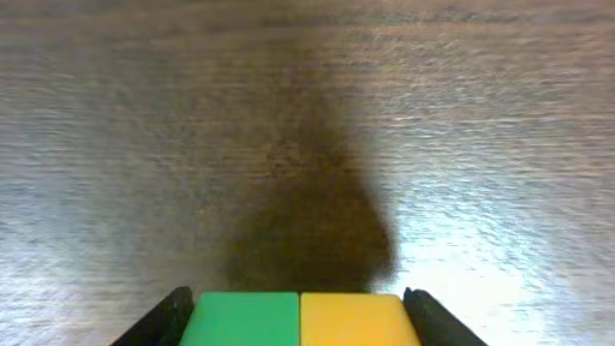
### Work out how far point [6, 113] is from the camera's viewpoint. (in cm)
Approximately 9 cm.

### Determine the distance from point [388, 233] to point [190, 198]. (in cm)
Approximately 5 cm.

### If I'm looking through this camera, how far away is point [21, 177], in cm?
Approximately 9 cm.

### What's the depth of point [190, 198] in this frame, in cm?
Approximately 10 cm.

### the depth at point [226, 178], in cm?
Approximately 10 cm.

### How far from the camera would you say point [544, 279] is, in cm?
Approximately 11 cm.

